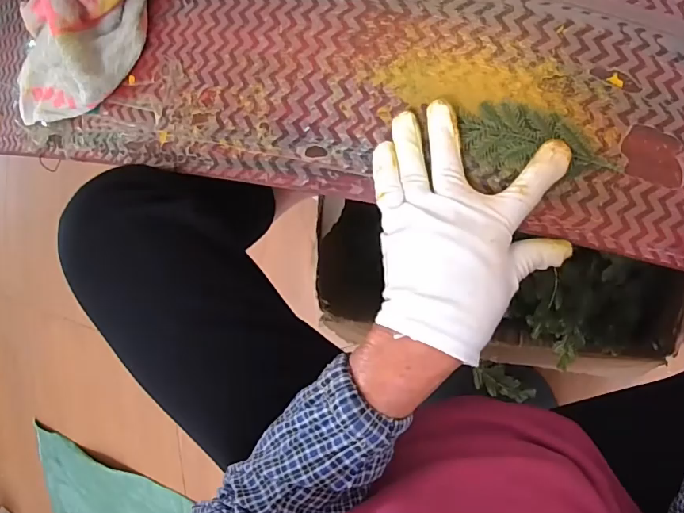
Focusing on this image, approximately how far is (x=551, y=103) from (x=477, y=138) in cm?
5.9

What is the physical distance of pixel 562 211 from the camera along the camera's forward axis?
312mm

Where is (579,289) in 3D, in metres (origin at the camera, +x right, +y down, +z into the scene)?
(0.249, 0.033, 0.471)

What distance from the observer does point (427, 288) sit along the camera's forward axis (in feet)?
0.922

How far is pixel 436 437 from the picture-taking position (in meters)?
0.337

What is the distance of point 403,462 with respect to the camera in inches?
12.69

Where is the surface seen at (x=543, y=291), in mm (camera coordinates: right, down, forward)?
(212, 36, 484)

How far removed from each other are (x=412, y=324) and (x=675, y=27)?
0.939 feet

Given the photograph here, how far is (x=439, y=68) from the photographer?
326mm

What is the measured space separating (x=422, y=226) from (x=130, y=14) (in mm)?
333

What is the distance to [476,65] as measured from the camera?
318 mm

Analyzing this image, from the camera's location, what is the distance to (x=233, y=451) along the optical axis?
1.382ft

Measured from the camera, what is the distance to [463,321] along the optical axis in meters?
0.272

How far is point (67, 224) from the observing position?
1.137 feet

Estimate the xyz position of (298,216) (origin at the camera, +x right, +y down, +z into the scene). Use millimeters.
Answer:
(-72, -65, 801)
